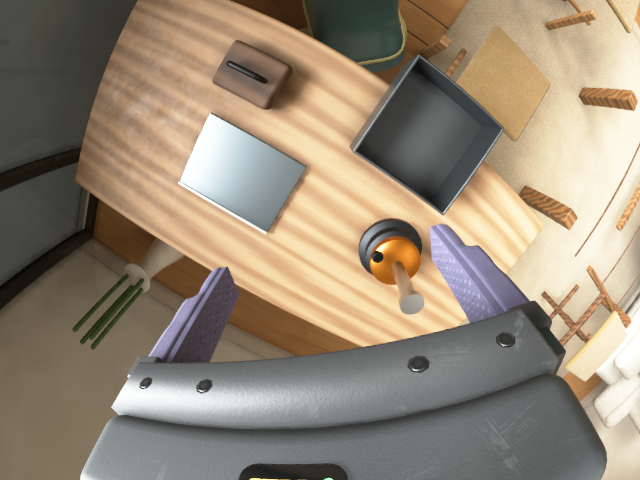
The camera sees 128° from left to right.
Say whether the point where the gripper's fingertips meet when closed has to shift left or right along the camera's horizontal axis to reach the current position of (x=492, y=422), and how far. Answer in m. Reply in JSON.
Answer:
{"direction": "right", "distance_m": 0.025}

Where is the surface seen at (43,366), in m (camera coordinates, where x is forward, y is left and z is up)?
(0.793, 1.288, -0.589)

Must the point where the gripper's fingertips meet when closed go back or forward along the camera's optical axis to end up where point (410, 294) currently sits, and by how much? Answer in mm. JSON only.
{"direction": "forward", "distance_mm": 300}

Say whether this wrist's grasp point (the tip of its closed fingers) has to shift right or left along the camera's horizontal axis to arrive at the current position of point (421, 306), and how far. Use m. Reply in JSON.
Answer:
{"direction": "right", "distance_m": 0.169}

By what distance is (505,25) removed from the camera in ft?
3.151

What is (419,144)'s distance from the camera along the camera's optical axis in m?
0.550

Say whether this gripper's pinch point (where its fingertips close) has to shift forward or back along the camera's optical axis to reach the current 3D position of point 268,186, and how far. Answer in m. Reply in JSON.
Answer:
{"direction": "forward", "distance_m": 0.443}

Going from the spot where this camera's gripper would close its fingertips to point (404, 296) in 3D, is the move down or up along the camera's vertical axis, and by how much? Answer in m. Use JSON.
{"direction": "down", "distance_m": 0.082}

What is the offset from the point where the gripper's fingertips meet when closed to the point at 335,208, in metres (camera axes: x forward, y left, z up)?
(0.470, -0.029, 0.081)

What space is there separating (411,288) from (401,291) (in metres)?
0.019

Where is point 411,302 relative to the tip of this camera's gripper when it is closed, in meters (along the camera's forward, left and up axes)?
(0.305, -0.149, -0.092)

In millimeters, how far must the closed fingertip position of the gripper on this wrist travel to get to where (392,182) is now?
485

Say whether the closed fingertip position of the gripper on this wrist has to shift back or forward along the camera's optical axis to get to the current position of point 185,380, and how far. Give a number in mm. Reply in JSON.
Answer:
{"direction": "back", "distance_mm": 89}

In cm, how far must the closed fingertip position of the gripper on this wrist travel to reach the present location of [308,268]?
53.9

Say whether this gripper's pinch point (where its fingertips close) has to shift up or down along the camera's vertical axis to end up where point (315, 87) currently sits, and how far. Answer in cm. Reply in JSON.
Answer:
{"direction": "up", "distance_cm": 31.6}

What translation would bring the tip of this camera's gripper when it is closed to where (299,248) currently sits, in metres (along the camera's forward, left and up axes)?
(0.513, 0.052, -0.007)

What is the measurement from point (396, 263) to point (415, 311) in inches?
4.94

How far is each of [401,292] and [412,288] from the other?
0.021 metres

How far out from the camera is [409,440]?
3.8cm

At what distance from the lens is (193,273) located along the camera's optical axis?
1.635 meters
